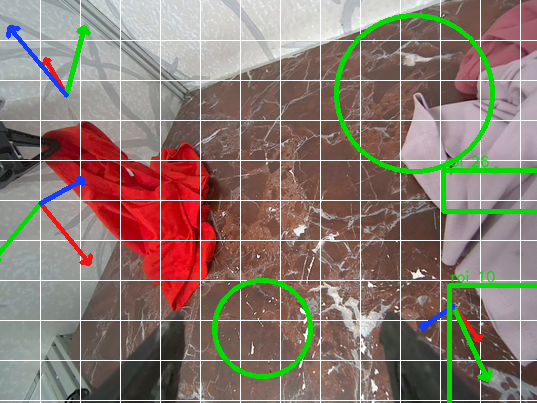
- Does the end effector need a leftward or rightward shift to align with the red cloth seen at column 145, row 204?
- left
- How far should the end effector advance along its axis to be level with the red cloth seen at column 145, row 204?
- 12.7 in
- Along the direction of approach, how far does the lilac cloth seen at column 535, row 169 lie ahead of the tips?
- 4.3 in
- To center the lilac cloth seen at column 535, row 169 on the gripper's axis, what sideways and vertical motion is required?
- 7.7 in right, 0.3 in up
